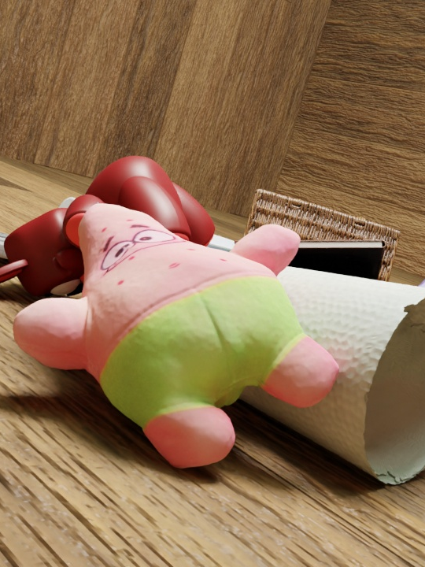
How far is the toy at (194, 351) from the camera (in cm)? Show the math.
Endpoints: (16, 343), (320, 345)
Real size ≈ 19.7 cm
Size in pixels = √((320 − 16)² + (345 − 343)²) = 304 px
Focal length ≈ 720 px
Depth = focal length × real size / size in pixels = 720 × 19.7 / 304 = 46.7 cm
